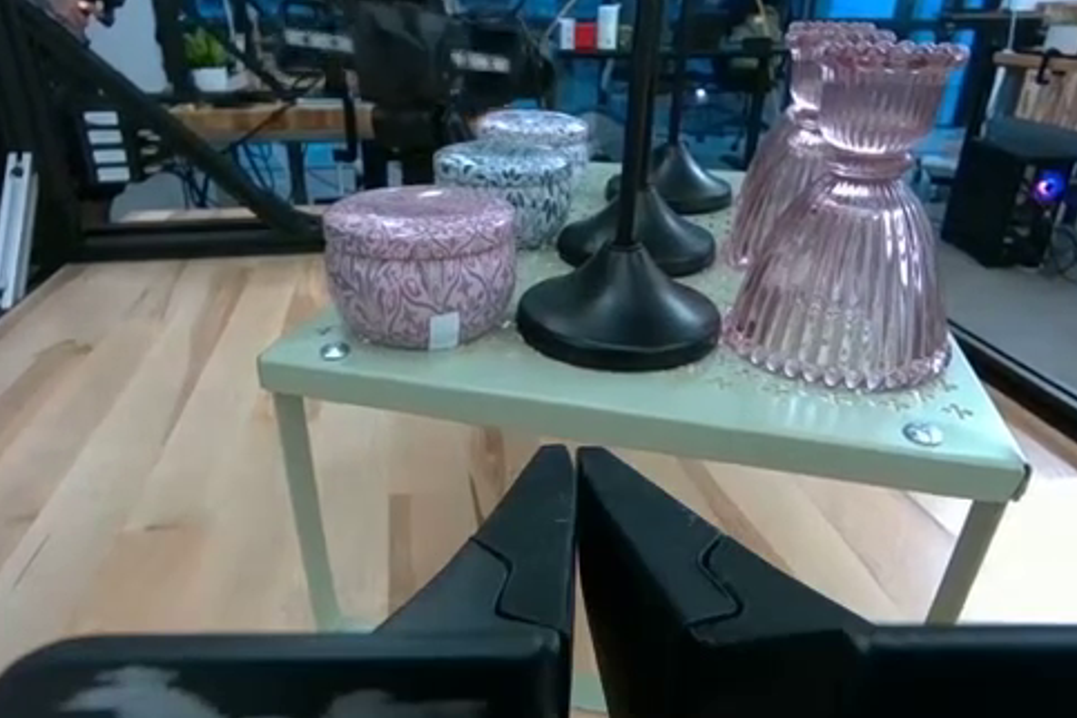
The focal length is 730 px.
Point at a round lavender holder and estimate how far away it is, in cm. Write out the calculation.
Location: (420, 250)
Edge pixels: (326, 267), (513, 267)
Apparent size = 513 − 326 = 187 px
True size ≈ 5.9 cm
Depth = focal length × true size / apparent size = 730 × 5.9 / 187 = 23.0 cm
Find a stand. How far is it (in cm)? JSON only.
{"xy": [614, 319], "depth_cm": 22.3}
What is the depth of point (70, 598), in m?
0.318
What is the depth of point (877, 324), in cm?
20.8
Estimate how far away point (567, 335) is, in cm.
22.4
